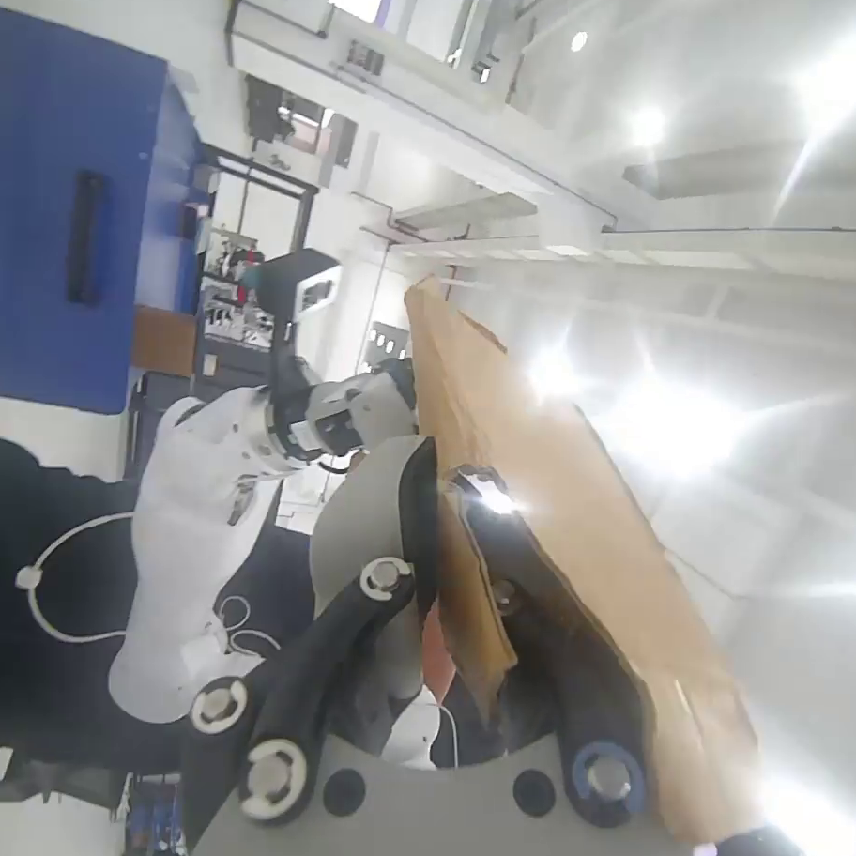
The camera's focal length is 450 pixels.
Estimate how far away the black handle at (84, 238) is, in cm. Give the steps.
Real size ~ 13.8 cm
Endpoints: (81, 303), (89, 170)
Size in the image = sqrt((89 - 81)**2 + (303 - 170)**2) = 133 px
Distance from the camera = focal length * real size / size in the image = 450 * 13.8 / 133 = 46.7 cm
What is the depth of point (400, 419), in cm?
31.4
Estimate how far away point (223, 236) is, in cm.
502.1
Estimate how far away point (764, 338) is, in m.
4.366
